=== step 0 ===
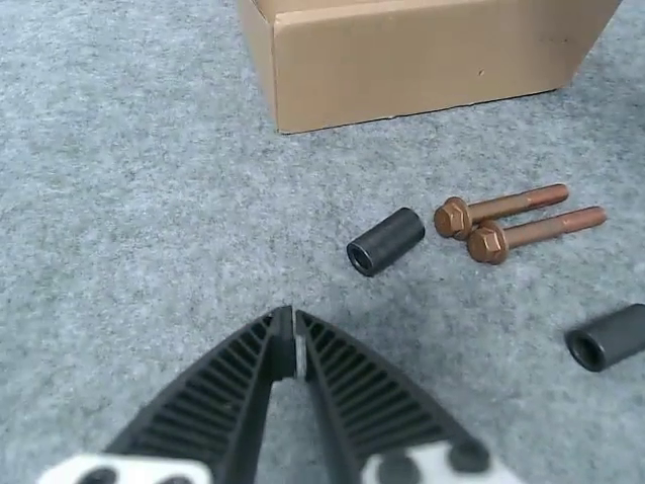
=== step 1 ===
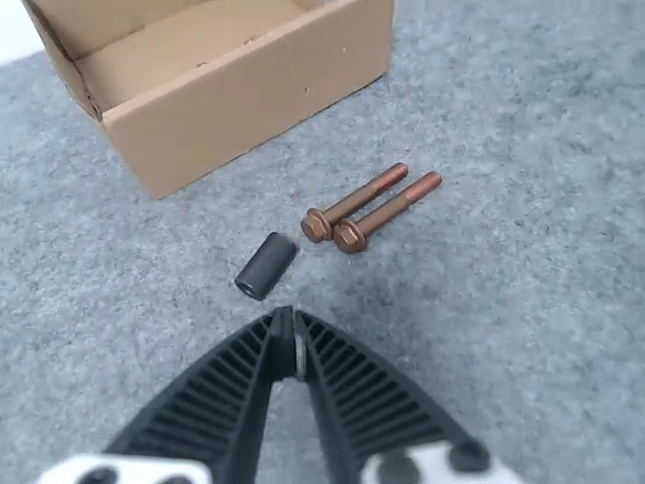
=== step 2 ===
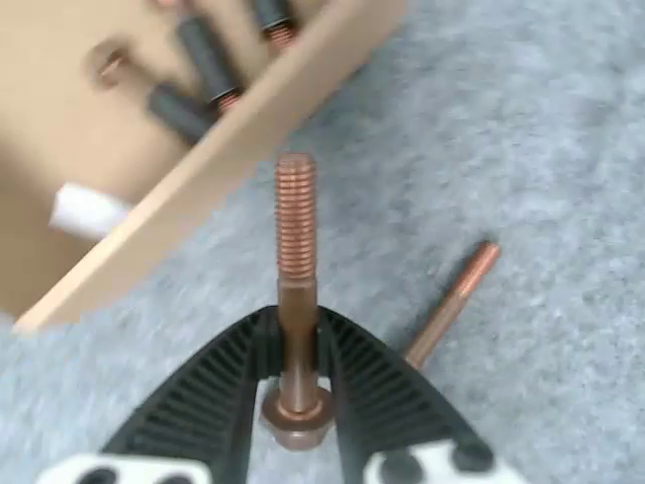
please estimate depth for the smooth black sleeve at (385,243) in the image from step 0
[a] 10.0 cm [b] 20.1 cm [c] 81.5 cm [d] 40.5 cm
[b] 20.1 cm
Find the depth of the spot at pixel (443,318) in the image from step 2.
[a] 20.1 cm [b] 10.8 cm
[a] 20.1 cm
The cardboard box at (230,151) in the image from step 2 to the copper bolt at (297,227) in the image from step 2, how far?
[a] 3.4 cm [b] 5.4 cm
[b] 5.4 cm
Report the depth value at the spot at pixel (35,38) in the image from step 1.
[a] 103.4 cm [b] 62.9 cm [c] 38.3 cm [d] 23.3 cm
[c] 38.3 cm
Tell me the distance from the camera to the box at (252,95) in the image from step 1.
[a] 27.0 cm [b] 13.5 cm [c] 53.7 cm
[a] 27.0 cm
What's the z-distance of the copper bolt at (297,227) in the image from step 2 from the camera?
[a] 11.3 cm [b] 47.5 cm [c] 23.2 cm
[a] 11.3 cm
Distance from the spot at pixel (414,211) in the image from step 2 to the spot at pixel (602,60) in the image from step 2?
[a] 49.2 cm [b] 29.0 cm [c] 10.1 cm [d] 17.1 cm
[c] 10.1 cm
